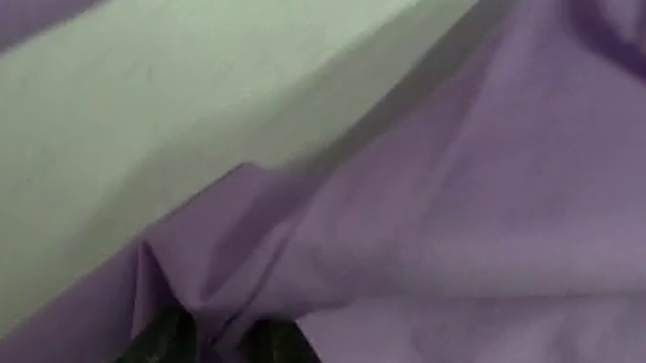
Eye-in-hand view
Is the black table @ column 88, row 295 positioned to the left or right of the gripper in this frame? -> Not in the image.
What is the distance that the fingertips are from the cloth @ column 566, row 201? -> ~74 mm.
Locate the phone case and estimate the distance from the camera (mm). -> No phone case in view.
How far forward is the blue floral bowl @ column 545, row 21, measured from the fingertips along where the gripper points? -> Not in frame.
